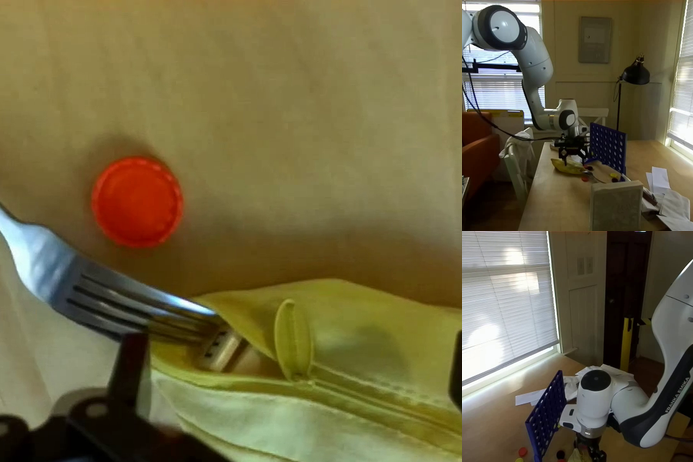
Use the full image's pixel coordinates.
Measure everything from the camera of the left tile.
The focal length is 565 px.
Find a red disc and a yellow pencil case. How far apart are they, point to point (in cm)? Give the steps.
Red disc: at (137, 201), depth ≈ 19.6 cm
Yellow pencil case: at (364, 339), depth ≈ 18.6 cm
Offset across the image ≈ 8.9 cm
Depth offset = 19.6 − 18.6 = 1.0 cm
Total distance = √(offset across the image² + depth offset²) = √(8.9² + 1.0²) = 9.0 cm
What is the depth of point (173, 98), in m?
0.187
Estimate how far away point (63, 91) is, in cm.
19.0
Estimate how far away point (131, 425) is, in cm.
10.9
